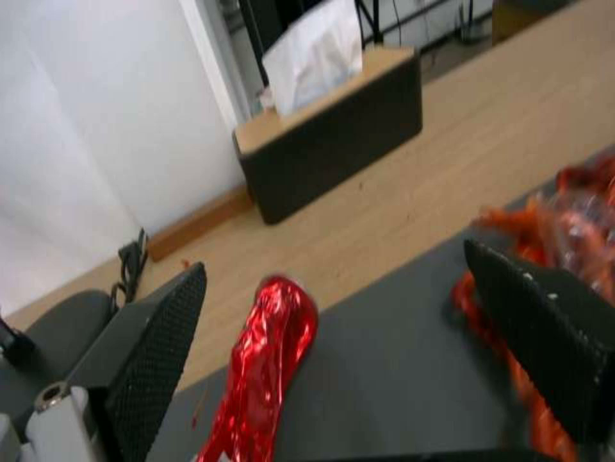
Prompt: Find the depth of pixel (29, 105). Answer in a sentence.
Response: That's 0.448 m.

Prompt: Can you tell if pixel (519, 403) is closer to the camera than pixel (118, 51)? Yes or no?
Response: Yes.

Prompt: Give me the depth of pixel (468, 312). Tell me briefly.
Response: Around 0.292 m.

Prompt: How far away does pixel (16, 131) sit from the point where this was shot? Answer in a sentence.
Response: I'd say 0.454 m.

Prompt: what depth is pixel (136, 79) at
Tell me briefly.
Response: 0.455 m, roughly.

